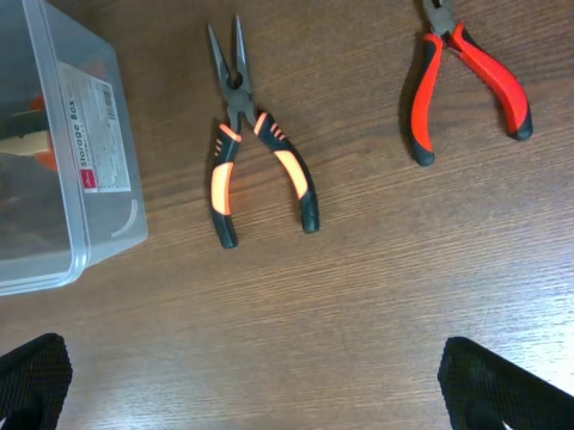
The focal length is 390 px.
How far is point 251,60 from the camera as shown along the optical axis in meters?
0.28

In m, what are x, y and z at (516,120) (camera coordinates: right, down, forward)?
(0.139, -0.058, 0.248)

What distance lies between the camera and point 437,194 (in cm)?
27.1

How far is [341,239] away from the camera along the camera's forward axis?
28.5 centimetres

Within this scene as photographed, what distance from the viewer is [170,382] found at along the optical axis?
0.32 meters

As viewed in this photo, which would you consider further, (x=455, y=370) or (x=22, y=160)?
(x=22, y=160)

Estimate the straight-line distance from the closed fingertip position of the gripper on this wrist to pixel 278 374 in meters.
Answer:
0.23

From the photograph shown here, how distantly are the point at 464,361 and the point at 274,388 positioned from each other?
24.6cm

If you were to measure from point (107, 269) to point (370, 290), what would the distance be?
21.7 cm

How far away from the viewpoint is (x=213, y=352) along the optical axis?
0.31 metres

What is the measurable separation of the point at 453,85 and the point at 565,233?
11.8 cm

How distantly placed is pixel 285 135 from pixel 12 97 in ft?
0.81

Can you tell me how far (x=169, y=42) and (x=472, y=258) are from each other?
0.27 m

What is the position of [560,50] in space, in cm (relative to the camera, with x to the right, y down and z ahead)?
(16.6, -10.1, 25.1)

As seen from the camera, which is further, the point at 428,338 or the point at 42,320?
the point at 42,320

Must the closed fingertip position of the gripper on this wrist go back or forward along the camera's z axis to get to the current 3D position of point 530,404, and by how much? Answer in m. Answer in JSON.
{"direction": "back", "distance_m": 0.025}

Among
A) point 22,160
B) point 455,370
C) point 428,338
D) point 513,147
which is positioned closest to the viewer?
point 455,370

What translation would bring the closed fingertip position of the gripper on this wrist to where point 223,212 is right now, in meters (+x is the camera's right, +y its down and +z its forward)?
(-0.039, -0.037, 0.187)

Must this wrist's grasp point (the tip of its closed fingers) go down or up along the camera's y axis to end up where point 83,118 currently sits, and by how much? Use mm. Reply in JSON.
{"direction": "up", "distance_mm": 94}

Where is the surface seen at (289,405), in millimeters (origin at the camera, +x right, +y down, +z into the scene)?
(2, 149, 304)

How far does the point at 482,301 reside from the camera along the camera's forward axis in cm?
27.3

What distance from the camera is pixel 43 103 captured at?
31.5 cm

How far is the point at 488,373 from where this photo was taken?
0.08 metres

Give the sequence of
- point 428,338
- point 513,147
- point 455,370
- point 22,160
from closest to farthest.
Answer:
point 455,370
point 513,147
point 428,338
point 22,160

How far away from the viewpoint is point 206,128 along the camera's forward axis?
29.4 cm

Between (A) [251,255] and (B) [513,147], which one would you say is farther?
(A) [251,255]

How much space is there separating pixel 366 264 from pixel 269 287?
0.243 feet
